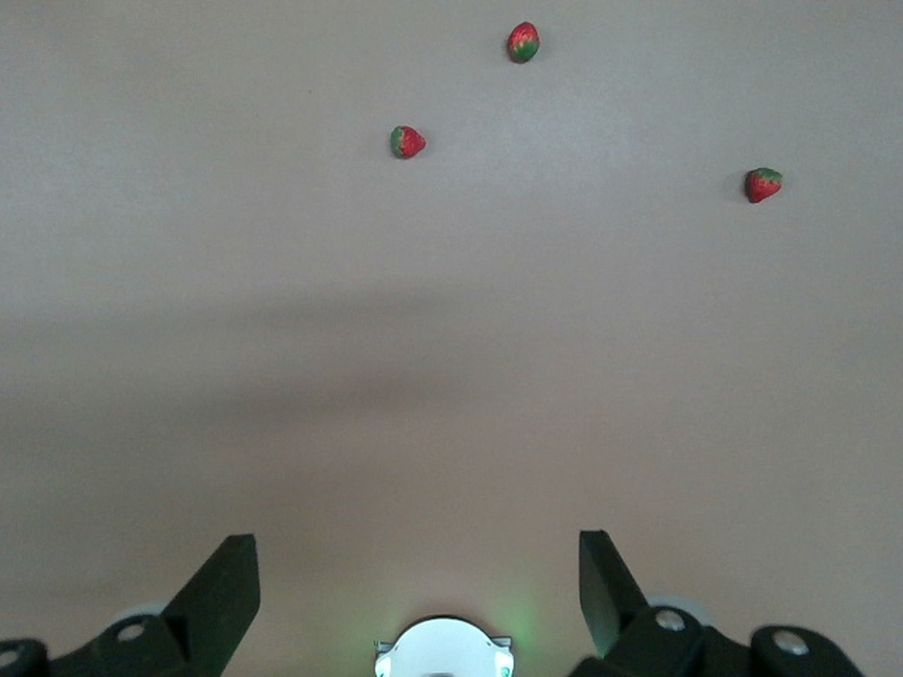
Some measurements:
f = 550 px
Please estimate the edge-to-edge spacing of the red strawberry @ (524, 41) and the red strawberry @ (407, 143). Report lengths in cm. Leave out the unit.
12.1

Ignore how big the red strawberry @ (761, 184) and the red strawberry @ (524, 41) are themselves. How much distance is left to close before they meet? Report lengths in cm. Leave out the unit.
26.7

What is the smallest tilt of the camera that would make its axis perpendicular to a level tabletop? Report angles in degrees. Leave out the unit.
13

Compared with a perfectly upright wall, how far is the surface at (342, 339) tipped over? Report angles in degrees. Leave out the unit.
90

